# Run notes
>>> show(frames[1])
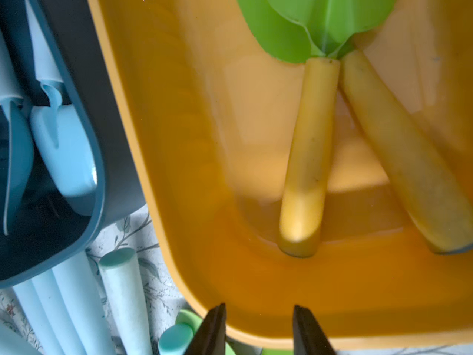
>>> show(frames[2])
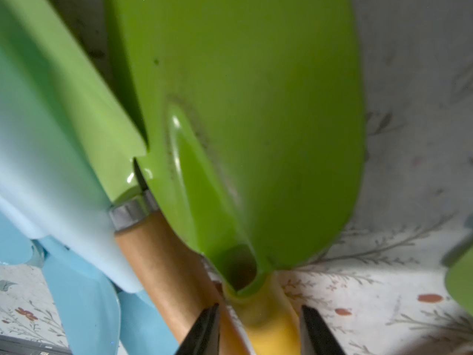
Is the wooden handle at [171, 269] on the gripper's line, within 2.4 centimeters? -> no
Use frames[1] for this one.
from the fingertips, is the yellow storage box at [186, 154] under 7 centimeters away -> no
